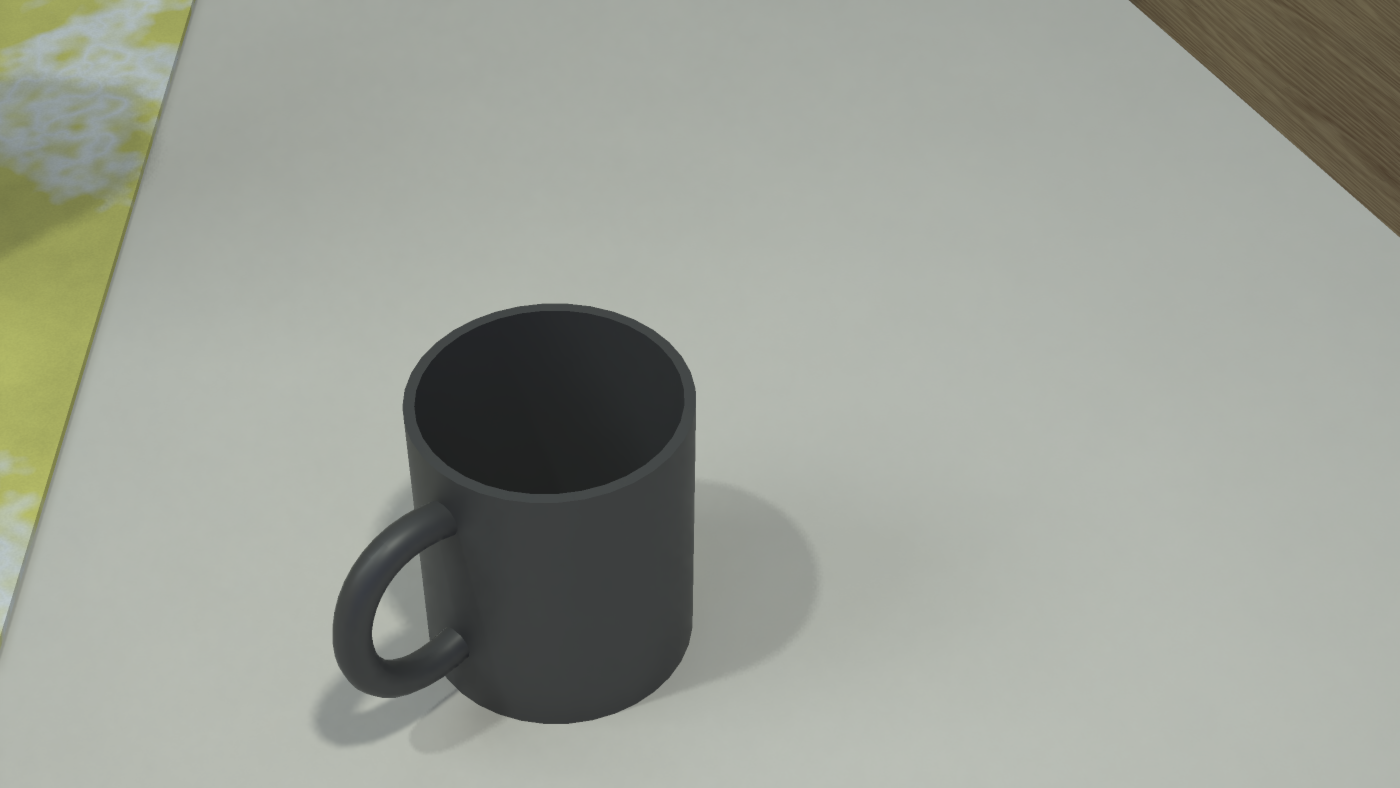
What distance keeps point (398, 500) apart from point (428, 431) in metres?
0.077

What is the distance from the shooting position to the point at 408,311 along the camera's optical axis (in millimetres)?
681

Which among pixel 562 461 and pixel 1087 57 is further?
pixel 1087 57

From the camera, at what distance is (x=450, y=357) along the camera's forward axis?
54.3 cm

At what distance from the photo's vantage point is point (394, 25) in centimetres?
80.7

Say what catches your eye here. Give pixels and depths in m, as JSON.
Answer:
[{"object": "mug", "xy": [539, 564], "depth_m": 0.512}]

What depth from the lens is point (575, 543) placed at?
1.667 ft

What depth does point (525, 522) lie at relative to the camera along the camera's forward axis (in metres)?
0.502

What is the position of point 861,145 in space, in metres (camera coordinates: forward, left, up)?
(0.752, -0.059, 0.091)

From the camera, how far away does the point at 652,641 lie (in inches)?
21.61

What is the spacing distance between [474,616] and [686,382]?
82 millimetres

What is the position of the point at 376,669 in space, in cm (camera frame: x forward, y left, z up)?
(51.9, 8.2, -7.0)

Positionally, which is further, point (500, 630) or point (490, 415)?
point (490, 415)

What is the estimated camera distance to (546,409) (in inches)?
22.61

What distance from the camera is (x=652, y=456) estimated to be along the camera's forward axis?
571 mm

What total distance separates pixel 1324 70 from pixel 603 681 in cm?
184.1

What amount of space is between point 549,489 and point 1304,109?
1.720 metres

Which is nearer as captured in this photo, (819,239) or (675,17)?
(819,239)
